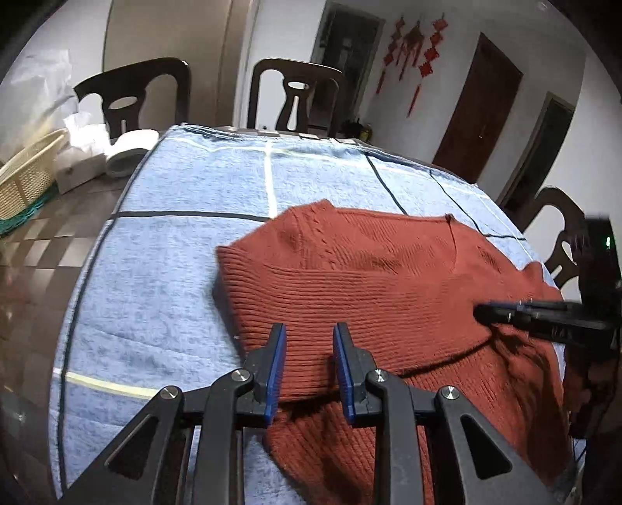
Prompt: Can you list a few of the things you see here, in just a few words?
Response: Sweater, table, chairs, basket, hanging decorations, robot grippers

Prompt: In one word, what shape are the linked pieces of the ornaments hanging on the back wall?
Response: Diamond

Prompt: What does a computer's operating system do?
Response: It manages the computer's hardware and lets other programs run on it.

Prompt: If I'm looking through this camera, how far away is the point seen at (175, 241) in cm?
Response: About 17.4 cm

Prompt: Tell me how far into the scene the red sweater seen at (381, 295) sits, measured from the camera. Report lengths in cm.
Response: About 16.8 cm

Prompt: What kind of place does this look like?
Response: It looks like a room in a home, with a cloth-covered table and dark chairs around it.

